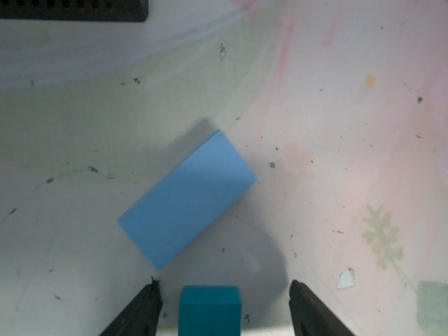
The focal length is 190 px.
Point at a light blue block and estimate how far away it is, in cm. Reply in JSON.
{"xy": [205, 184], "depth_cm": 8.6}
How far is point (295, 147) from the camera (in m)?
0.099
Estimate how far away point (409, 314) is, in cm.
10.4
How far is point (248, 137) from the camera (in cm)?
9.8
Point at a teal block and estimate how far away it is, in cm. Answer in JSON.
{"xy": [210, 306], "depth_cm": 8.2}
